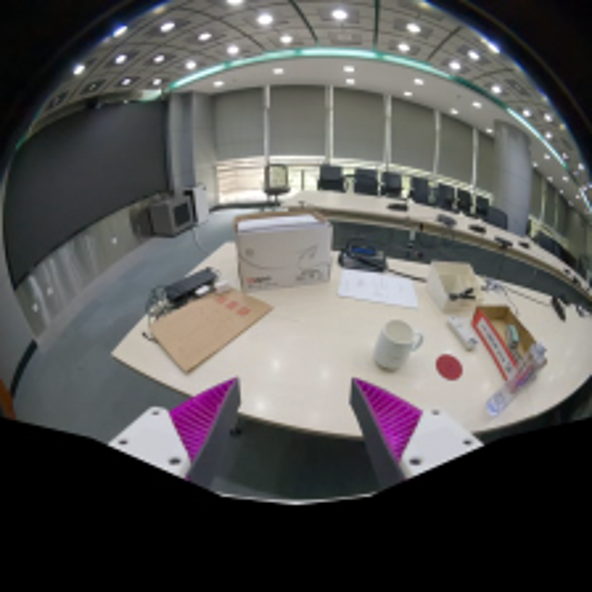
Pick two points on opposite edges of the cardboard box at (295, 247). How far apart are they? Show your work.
Actual span ≈ 30.8 cm
Edge pixels: (239, 254), (331, 244)
Span in the image = √((331 - 239)² + (254 - 244)²) = 93 px
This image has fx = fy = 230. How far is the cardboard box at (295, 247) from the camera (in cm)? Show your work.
Distance = focal length · actual span / span in the image = 230 · 30.8 / 93 = 76.2 cm
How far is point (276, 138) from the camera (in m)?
4.27
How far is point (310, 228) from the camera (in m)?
0.72
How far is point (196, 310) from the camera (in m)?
0.70
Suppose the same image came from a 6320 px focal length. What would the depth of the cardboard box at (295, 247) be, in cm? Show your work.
Distance = focal length · actual span / span in the image = 6320 · 30.8 / 93 = 2093.1 cm
